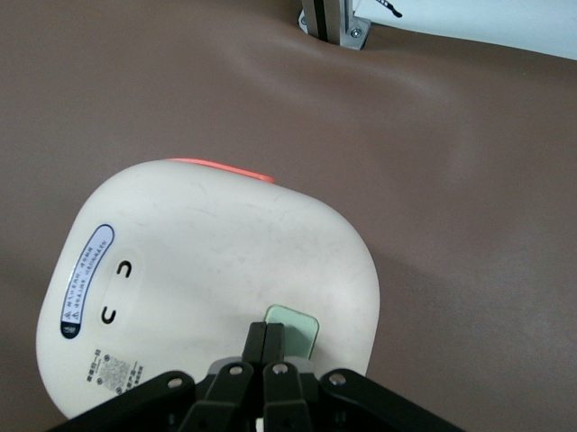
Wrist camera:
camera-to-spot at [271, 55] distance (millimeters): 397
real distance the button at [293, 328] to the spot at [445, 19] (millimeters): 370
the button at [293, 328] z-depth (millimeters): 169
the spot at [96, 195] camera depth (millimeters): 201
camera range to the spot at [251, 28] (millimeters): 406
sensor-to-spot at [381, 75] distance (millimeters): 372
